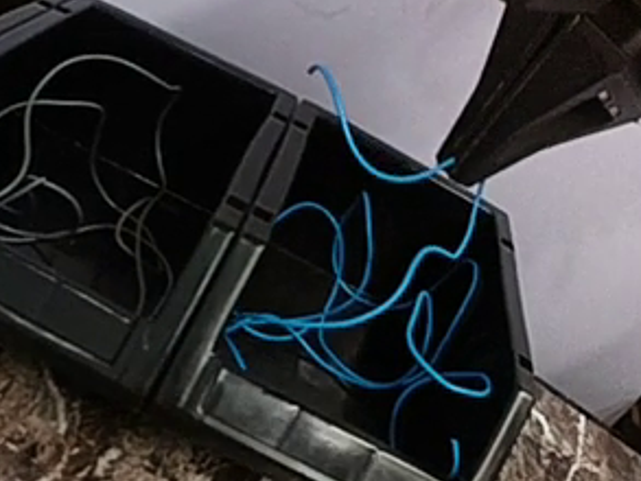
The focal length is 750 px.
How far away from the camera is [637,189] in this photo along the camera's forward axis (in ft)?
1.471

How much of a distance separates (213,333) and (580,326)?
0.334 meters

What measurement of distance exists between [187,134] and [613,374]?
1.111ft

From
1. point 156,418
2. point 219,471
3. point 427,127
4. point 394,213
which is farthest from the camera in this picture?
point 427,127

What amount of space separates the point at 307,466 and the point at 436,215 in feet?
0.552

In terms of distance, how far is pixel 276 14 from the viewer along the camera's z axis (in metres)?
0.464

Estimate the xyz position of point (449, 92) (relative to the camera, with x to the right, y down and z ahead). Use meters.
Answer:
(0.081, -0.091, 0.458)

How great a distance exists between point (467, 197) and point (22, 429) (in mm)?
234

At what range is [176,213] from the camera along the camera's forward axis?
36.5cm

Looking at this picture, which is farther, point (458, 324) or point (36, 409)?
point (458, 324)

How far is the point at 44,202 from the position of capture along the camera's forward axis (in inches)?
12.90

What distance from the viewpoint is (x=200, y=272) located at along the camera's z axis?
0.785 feet

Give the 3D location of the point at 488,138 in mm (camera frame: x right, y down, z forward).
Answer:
(59, -35, 257)

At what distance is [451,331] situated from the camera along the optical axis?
1.105 feet

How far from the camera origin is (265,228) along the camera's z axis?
252 millimetres

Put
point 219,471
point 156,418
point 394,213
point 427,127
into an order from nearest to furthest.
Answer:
1. point 156,418
2. point 219,471
3. point 394,213
4. point 427,127

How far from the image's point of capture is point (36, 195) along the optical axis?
0.327 metres

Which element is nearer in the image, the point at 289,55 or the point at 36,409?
the point at 36,409

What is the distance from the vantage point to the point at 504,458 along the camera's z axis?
25.4 cm

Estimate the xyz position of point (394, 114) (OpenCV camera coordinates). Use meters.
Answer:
(0.048, -0.079, 0.471)

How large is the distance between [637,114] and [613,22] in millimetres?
52

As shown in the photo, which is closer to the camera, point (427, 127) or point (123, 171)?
point (123, 171)

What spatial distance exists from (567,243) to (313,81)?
7.61 inches
